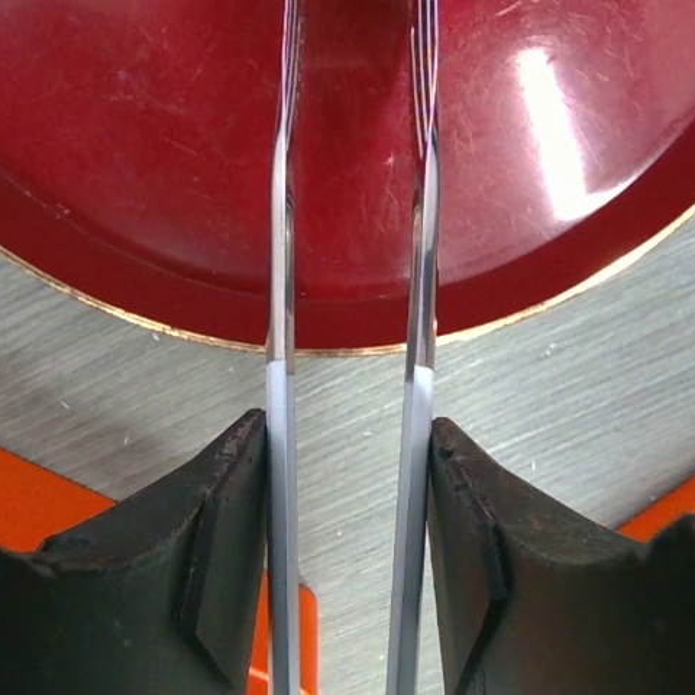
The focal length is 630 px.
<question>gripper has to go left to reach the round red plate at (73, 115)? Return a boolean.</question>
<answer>True</answer>
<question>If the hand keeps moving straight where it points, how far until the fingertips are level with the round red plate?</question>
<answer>3.5 inches</answer>
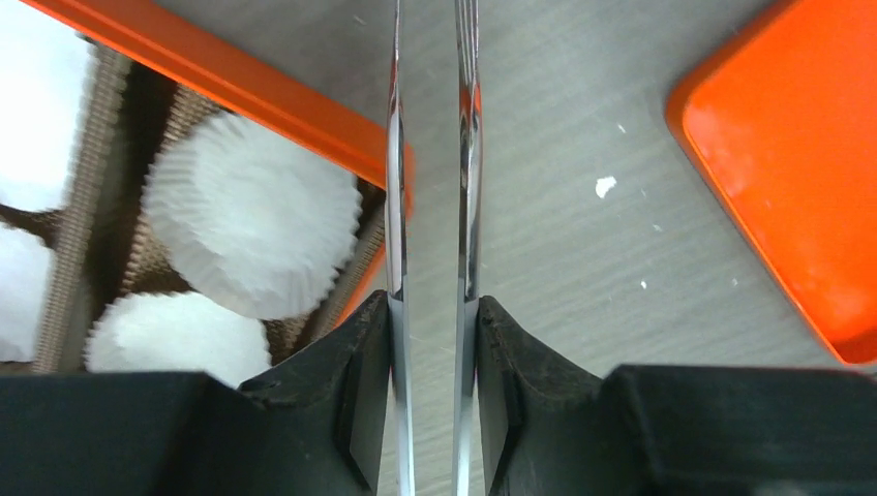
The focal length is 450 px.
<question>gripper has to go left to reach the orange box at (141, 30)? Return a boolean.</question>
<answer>True</answer>
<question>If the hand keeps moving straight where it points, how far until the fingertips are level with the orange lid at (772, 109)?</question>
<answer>3.6 inches</answer>
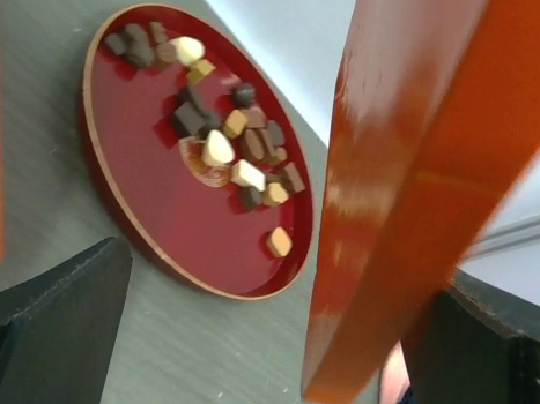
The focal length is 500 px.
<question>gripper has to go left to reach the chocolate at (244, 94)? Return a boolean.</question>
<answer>True</answer>
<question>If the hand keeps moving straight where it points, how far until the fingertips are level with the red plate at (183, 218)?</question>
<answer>7.1 inches</answer>
